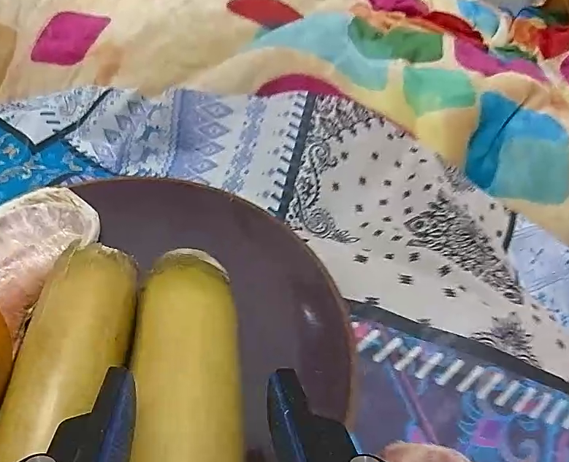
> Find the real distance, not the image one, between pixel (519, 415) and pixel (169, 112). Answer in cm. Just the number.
32.9
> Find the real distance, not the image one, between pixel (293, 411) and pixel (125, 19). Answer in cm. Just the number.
49.6
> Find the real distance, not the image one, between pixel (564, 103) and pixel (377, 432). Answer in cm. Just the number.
51.3
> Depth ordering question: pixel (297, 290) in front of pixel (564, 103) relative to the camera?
yes
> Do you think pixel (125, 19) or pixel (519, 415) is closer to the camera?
pixel (519, 415)
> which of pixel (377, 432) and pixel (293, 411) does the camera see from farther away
pixel (377, 432)
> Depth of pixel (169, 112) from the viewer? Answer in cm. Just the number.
36.0
